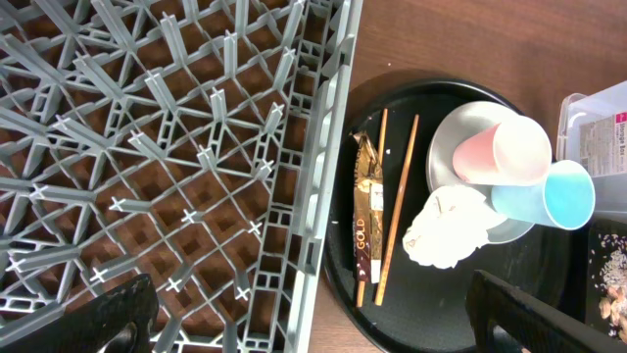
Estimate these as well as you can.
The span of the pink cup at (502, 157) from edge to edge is 0.07 m.
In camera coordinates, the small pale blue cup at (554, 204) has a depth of 0.36 m.
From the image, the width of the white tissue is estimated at 0.08 m.
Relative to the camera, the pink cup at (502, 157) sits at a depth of 0.34 m.
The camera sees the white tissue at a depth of 0.35 m.
